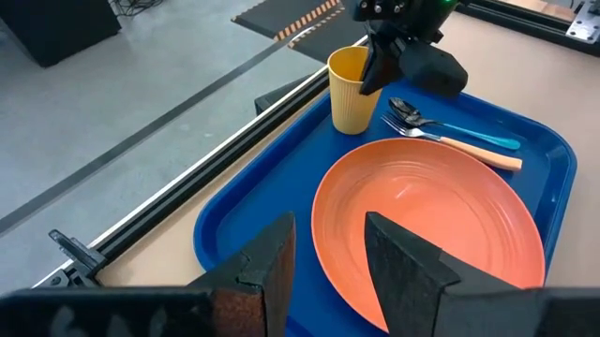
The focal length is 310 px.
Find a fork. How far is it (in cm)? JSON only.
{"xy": [502, 162], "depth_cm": 43.1}
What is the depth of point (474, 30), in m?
0.66
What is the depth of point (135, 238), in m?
0.41
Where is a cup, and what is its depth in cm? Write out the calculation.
Pixel: (352, 106)
Opposite edges: (351, 47), (358, 133)
Apparent size = sqrt((358 - 351)**2 + (133 - 47)**2) = 86 px
True size ~ 12.8 cm
Depth = focal length * true size / apparent size = 310 * 12.8 / 86 = 46.1 cm
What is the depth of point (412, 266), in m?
0.07
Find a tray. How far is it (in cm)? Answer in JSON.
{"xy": [272, 188], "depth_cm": 44.2}
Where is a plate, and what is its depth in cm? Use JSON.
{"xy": [405, 178], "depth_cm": 42.1}
